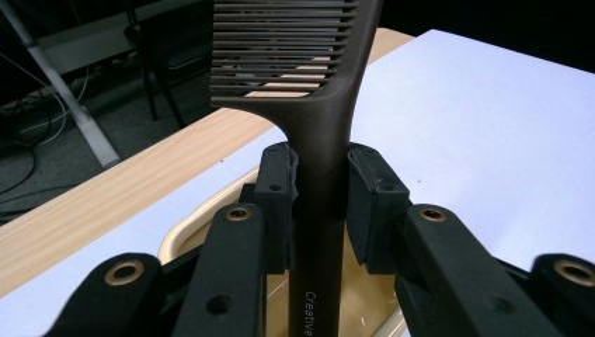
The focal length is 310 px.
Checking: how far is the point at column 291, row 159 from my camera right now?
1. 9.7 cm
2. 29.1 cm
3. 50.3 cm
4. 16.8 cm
1
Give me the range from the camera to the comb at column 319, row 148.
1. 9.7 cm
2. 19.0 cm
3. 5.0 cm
1
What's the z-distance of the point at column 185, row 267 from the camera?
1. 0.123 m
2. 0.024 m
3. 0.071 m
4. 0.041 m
3
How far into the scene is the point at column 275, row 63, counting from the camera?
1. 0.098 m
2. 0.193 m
1
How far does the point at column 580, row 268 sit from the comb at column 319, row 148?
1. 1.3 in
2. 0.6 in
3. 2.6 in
3
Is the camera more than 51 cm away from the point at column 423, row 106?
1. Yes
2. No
2
